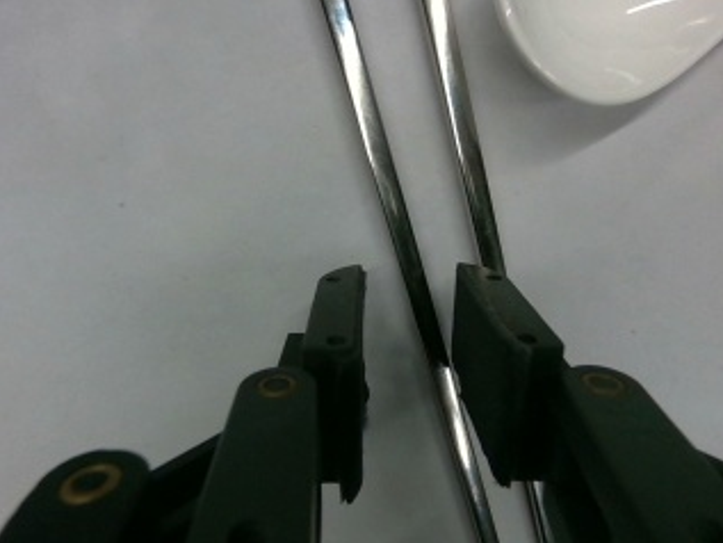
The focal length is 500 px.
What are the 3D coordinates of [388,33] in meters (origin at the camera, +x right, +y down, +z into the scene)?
(0.006, -0.054, 0.112)

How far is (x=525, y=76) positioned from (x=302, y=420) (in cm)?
9.3

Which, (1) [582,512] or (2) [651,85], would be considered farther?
(2) [651,85]

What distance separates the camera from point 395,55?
0.369 feet

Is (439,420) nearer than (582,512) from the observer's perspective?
No

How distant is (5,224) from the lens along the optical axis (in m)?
0.111

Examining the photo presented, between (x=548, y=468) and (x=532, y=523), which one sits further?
(x=532, y=523)

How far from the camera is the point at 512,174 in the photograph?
0.376 ft

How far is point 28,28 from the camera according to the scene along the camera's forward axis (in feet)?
0.359

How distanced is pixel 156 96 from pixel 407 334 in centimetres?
7.8

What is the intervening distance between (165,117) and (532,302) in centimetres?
9.4

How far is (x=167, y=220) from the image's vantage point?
112 millimetres

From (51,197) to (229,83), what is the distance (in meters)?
0.047

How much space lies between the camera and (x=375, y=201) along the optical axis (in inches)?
4.48

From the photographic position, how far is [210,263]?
0.371ft

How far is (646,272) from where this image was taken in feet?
0.383

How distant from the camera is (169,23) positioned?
0.110 m

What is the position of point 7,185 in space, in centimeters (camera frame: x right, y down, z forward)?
(-7.9, -1.9, 11.1)

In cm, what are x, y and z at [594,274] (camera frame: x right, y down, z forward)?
(5.5, 0.1, 11.6)

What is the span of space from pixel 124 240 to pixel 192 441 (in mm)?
49

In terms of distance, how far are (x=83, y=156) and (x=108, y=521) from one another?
8.6 centimetres
